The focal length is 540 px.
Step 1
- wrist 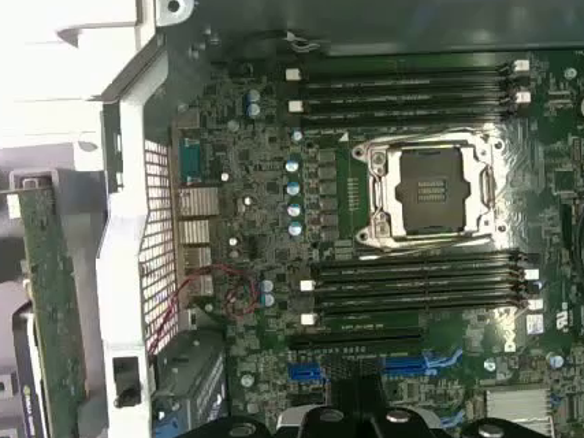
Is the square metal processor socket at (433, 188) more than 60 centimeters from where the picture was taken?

Nope

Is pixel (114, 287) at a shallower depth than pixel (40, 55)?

Yep

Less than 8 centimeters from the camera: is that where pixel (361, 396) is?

Nope

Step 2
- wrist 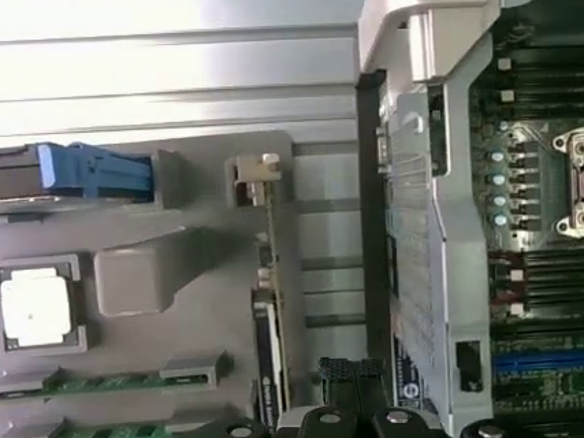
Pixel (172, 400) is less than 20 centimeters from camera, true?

Nope

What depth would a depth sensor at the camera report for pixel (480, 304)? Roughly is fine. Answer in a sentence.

From the viewpoint of this photo, pixel (480, 304) is 20 centimeters away.

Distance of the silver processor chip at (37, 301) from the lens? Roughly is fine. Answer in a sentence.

The scene depth at the silver processor chip at (37, 301) is 36 centimeters.

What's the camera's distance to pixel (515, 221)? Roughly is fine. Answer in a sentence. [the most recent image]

The range from the camera to pixel (515, 221) is 35 centimeters.

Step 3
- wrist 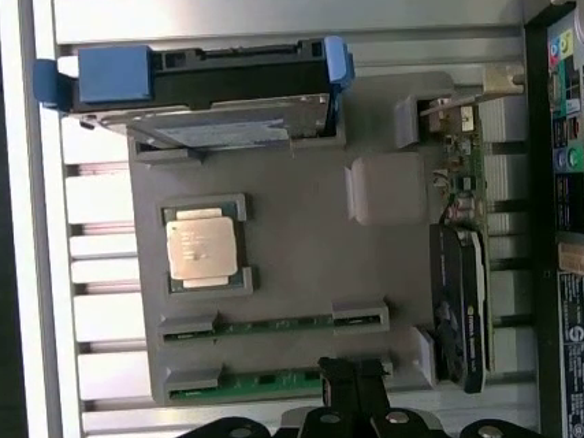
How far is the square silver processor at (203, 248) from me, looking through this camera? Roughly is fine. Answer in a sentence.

The distance between the camera and the square silver processor at (203, 248) comes out to 35 centimeters.

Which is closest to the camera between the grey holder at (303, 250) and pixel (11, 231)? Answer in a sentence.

Of the grey holder at (303, 250) and pixel (11, 231), nearest the camera position is the grey holder at (303, 250).

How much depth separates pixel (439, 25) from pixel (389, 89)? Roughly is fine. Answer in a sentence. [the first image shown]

The depth gap between pixel (439, 25) and the farther pixel (389, 89) is 6 centimeters.

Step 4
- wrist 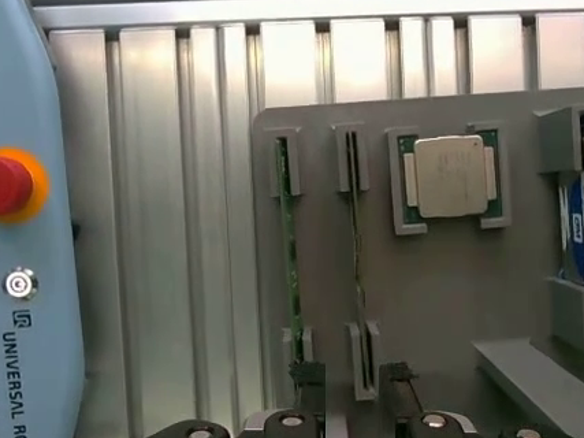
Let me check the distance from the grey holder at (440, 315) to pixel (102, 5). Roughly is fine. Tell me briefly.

Straight-line distance, the grey holder at (440, 315) to pixel (102, 5): 26 centimeters.

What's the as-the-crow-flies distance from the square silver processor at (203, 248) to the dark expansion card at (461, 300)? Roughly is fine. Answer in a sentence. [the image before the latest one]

A string stretched from the square silver processor at (203, 248) to the dark expansion card at (461, 300) would measure 16 centimeters.

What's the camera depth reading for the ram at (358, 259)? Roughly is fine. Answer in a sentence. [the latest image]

Relative to the camera, the ram at (358, 259) sits at a depth of 29 centimeters.

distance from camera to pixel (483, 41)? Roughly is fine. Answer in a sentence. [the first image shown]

Pixel (483, 41) sits 33 centimeters from the camera.

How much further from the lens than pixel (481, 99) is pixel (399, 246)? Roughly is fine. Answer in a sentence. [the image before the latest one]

Compared with pixel (481, 99), pixel (399, 246) is farther from the lens by 11 centimeters.

